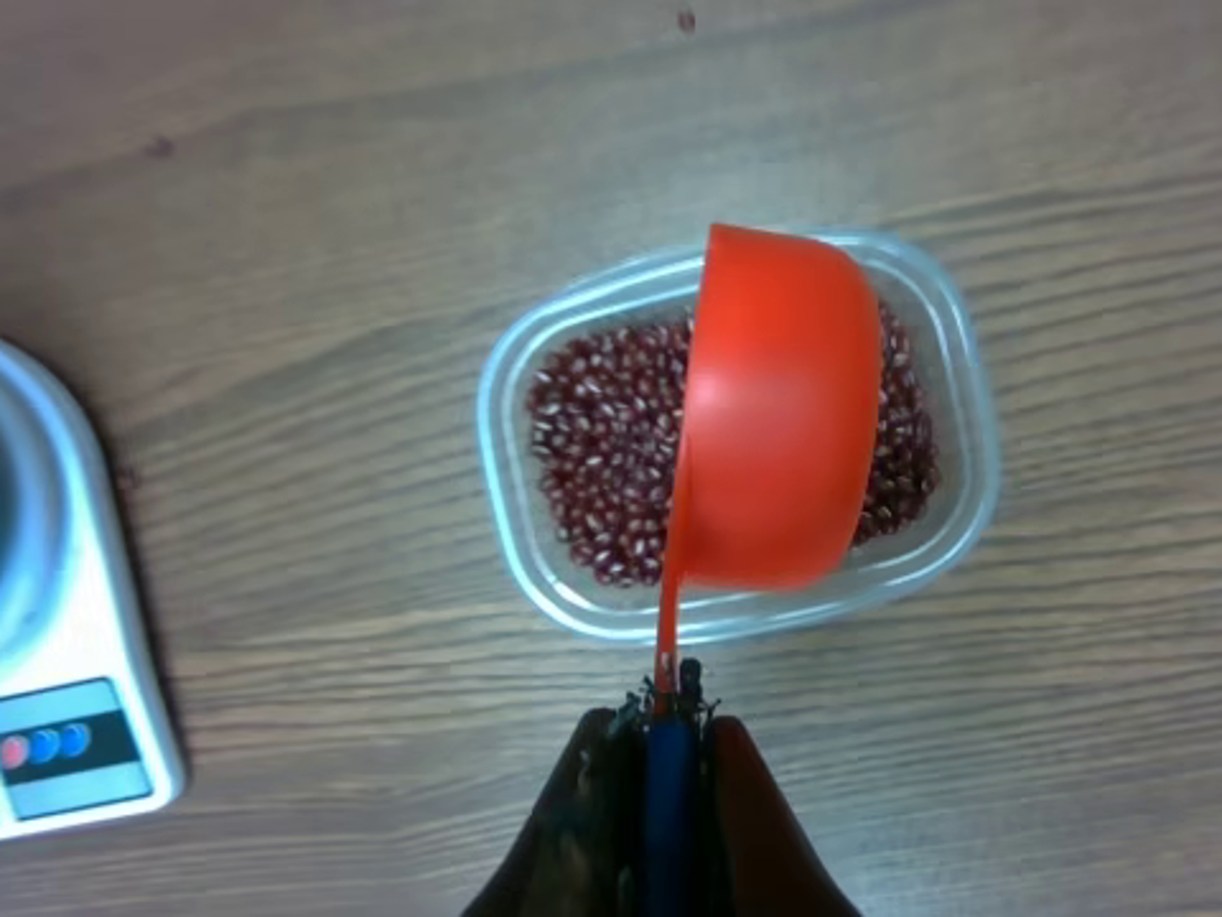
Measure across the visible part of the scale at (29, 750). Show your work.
Physical size ≈ 20.2 cm
Opposite edges: (31, 360), (31, 834)
Apparent size = 834 - 360 = 474 px
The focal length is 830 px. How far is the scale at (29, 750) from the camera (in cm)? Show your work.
Depth = focal length × physical size / apparent size = 830 × 20.2 / 474 = 35.4 cm
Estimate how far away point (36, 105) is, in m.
0.352
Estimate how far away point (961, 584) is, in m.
0.321
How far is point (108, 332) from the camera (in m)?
0.353
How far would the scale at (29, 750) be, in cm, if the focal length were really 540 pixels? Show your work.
Depth = focal length × physical size / apparent size = 540 × 20.2 / 474 = 23.0 cm
